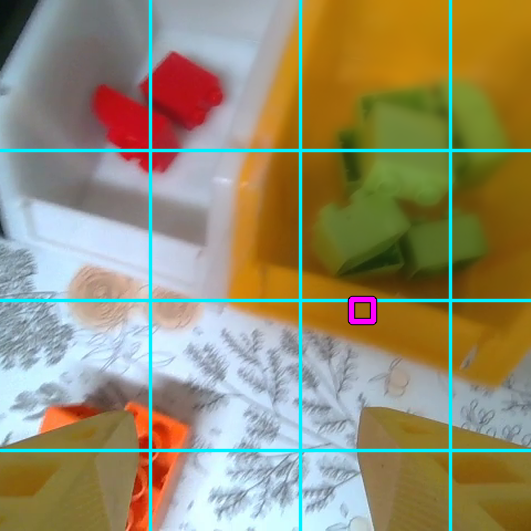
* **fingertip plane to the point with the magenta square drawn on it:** 8.3 cm
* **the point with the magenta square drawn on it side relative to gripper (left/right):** right
